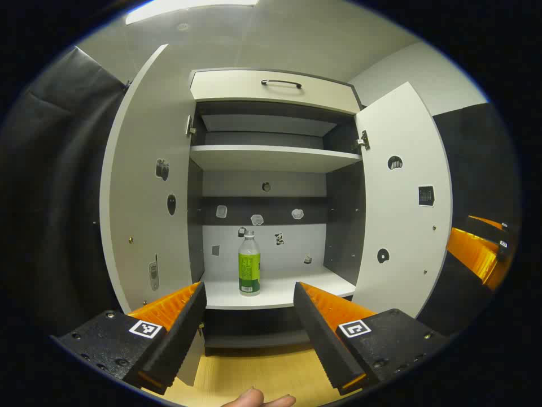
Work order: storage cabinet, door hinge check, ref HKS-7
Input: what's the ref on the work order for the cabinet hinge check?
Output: HKS-7
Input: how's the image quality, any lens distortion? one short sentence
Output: The view has strong fisheye distortion with dark, rounded edges.
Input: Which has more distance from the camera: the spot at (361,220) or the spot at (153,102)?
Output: spot at (361,220)
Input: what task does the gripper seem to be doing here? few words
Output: reaching into an open cabinet
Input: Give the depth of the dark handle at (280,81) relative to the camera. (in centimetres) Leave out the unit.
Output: 38.1
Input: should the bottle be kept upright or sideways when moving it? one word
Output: Upright
